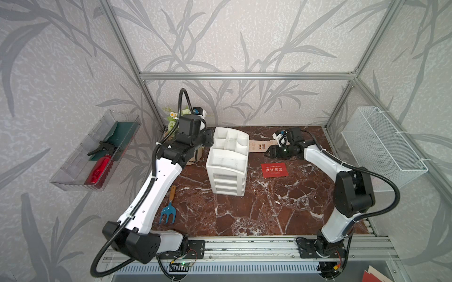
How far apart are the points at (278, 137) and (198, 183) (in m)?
0.501
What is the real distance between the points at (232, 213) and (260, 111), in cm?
67.4
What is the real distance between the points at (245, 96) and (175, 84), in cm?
42.4
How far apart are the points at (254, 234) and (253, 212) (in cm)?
9.8
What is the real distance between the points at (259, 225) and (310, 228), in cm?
24.1
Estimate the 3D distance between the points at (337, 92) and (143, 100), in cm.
118.0
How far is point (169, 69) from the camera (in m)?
0.953
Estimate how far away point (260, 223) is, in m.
0.825
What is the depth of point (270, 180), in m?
0.971
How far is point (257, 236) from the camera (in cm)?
79.0
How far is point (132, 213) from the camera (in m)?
0.401
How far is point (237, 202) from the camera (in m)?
0.892
